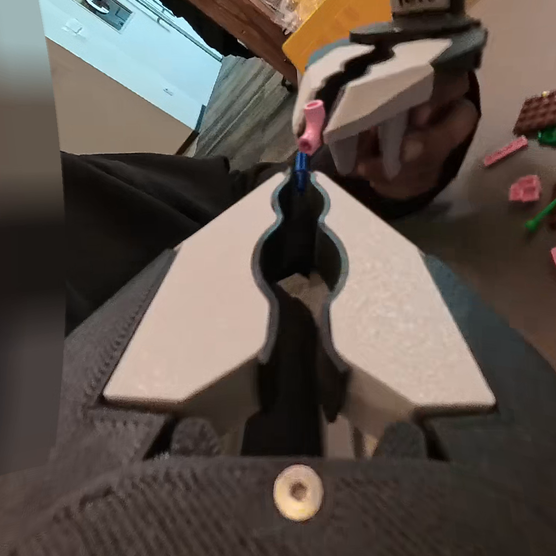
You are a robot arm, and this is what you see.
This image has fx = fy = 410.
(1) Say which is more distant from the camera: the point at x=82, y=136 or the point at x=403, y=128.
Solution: The point at x=82, y=136.
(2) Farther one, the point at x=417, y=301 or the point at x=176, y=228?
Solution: The point at x=176, y=228.
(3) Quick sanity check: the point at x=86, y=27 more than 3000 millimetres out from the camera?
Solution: Yep.
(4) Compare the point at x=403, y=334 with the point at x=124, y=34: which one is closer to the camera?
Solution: The point at x=403, y=334.
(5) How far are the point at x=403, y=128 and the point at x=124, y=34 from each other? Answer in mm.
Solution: Approximately 4956 millimetres.
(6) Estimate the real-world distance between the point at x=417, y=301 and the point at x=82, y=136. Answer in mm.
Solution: Approximately 4294 millimetres.
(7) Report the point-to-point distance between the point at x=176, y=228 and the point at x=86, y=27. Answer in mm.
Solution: Approximately 4603 millimetres.
